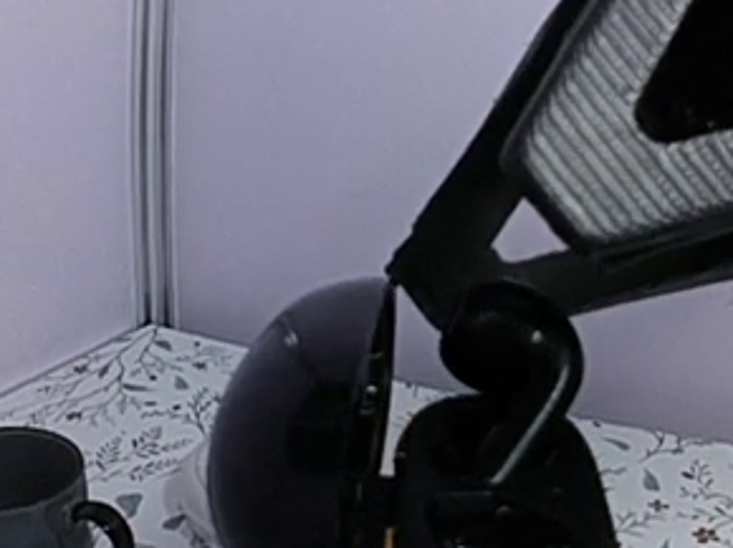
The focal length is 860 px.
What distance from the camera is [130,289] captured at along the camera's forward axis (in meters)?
0.889

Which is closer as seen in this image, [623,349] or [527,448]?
[527,448]

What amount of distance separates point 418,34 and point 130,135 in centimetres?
31.8

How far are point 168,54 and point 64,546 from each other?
0.561 meters

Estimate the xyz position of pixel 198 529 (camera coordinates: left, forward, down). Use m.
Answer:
(0.108, 0.524, 0.160)

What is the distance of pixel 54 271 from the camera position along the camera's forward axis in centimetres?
77.9

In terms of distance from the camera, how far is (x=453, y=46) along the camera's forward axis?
71.0cm

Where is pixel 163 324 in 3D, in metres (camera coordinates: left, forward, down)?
(0.219, 0.912, 0.055)

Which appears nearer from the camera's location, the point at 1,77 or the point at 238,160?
the point at 1,77

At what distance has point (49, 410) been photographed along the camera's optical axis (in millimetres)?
673

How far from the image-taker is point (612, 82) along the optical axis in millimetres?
90

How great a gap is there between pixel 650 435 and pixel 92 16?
0.626 m

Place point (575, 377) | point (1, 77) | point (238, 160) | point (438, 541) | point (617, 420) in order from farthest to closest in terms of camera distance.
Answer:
point (238, 160) → point (617, 420) → point (1, 77) → point (575, 377) → point (438, 541)

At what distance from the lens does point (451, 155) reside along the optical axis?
2.415 feet

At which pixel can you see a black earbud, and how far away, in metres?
(514, 357), 0.102 metres

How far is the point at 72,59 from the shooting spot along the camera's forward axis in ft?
2.478

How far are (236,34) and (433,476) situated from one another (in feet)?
2.528

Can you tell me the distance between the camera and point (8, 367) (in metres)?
0.737

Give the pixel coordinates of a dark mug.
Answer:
(13, 526)
